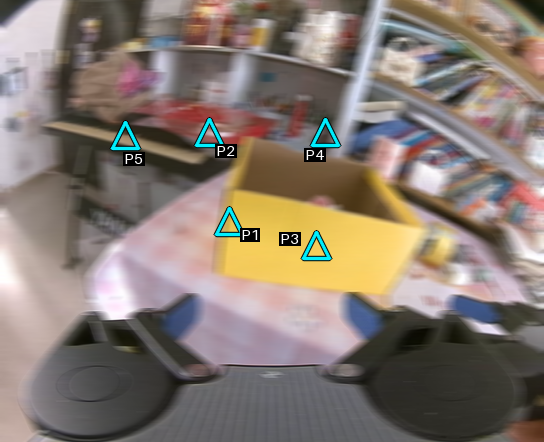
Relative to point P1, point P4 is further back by 0.636 m.
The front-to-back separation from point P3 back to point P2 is 0.313 m.
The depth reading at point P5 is 0.617 m.
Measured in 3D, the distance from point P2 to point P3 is 0.463 m.
